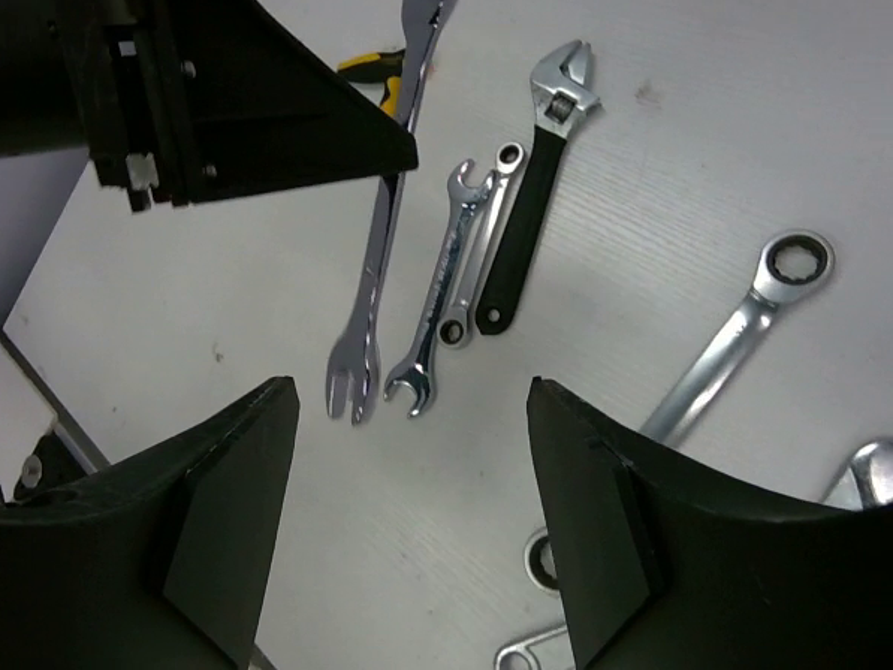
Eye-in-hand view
(1) Which direction, right or left as seen in the image, should the small silver wrench @ x=775, y=289 be nudged to get it closer to the thin silver wrench @ x=352, y=362?
Solution: Left
(2) If the photo is rotated 180 degrees, on which side of the small silver wrench @ x=775, y=289 does the thin silver wrench @ x=352, y=362 appear, left or right?
Solution: Right
